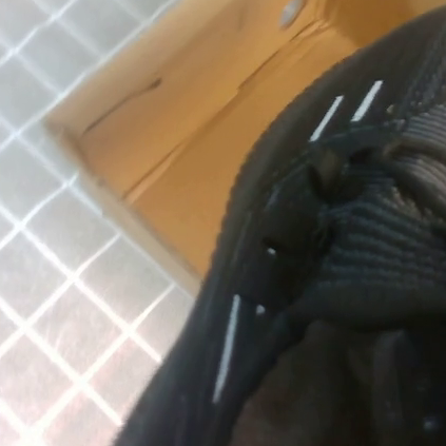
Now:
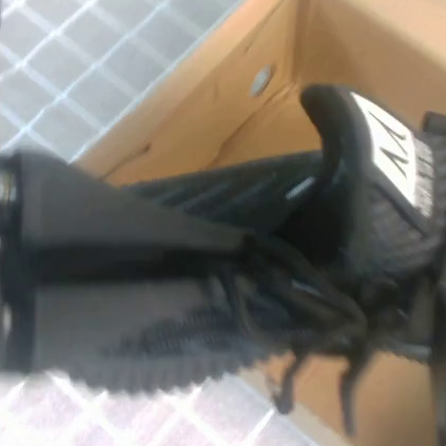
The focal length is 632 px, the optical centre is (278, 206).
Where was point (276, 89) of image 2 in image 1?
[307, 22]
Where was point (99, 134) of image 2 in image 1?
[100, 63]
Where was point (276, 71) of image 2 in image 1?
[309, 1]
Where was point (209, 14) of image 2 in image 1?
out of view
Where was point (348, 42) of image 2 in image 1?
out of view
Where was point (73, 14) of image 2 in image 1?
out of view
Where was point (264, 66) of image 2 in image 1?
out of view
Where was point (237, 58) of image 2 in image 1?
out of view
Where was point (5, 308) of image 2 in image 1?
out of view
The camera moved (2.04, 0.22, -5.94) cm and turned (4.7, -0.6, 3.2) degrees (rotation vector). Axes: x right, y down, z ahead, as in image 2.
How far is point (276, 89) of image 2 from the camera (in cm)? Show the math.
Same point in image 1: (307, 22)
Lens distortion: small
With the camera's turn undone = (307, 22) rotated by (-4.7, 0.6, -3.2) degrees = (304, 75)
Parallax in x = 304 - 276 = 28 px
Pixels from centre = 304 - 278 = 26 px
Depth = (focal length * move right - pixels from centre * move ahead) / parallax = (632 * 2.04 - 26 * (-5.94)) / 28 = (1289.28 - (-154.44)) / 28 = 1443.72 / 28 = 51.6 cm
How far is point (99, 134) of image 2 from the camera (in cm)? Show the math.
Same point in image 1: (100, 63)
Lens distortion: small
With the camera's turn undone = (100, 63) rotated by (-4.7, 0.6, -3.2) degrees = (103, 127)
Parallax in y = 127 - 134 = -7 px, too small to triangulate
Estimated depth ≈ 50.7 cm
